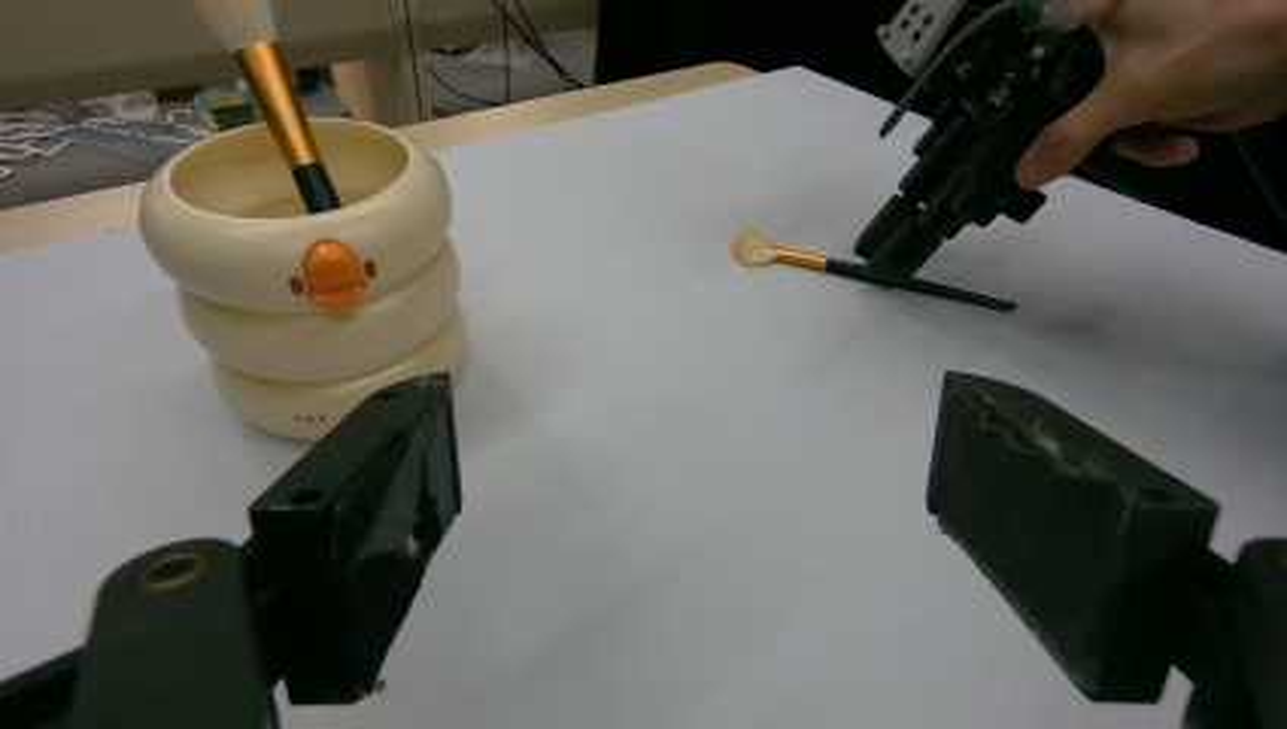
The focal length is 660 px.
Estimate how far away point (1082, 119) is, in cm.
28.3
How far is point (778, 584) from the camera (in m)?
0.236
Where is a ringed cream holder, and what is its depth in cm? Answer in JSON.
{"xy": [320, 296], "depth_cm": 20.9}
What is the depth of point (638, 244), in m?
0.398
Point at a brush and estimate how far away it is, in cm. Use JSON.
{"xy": [757, 250], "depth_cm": 39.5}
